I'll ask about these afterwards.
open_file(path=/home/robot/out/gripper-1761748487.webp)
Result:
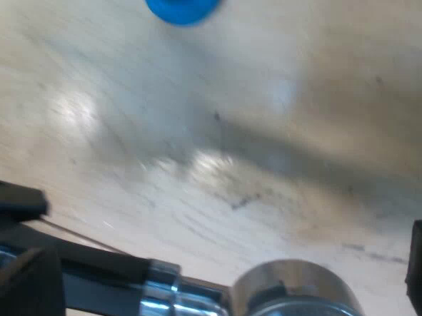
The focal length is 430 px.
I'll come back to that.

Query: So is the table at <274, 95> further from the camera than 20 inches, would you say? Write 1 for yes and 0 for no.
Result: 0
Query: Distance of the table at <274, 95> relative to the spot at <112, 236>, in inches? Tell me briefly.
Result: Around 6.4 inches.
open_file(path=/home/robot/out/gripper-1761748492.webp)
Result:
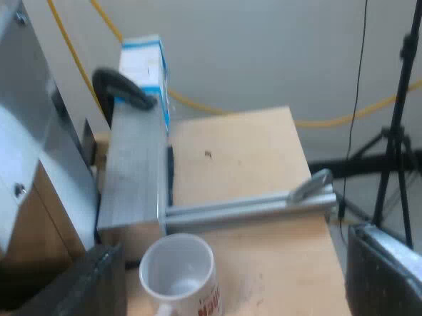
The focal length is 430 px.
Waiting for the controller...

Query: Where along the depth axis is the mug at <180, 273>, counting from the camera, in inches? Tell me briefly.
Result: Looks like 20.5 inches.
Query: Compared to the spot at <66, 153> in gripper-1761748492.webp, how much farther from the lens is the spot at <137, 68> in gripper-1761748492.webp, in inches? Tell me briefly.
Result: Just about 13.2 inches.
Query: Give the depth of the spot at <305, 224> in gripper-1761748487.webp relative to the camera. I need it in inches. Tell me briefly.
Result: Somewhere near 11.6 inches.
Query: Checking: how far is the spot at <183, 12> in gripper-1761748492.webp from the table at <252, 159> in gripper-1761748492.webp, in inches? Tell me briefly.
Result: About 24.0 inches apart.
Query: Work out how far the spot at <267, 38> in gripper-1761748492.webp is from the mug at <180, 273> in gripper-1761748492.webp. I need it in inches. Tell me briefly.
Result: It's about 34.4 inches.
